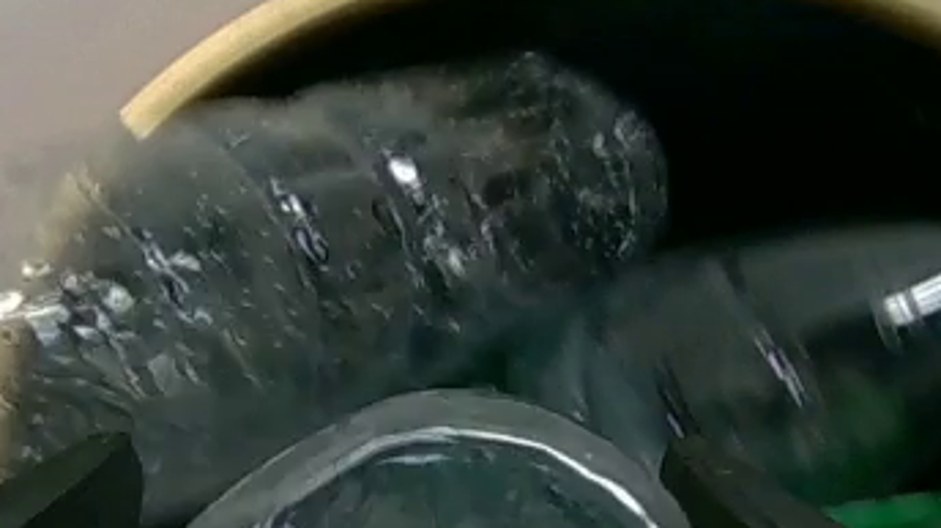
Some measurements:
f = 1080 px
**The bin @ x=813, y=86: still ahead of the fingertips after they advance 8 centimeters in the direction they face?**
Yes.

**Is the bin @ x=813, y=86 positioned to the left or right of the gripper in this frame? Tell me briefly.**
From what I can see, right.

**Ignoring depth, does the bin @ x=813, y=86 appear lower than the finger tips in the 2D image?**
No.

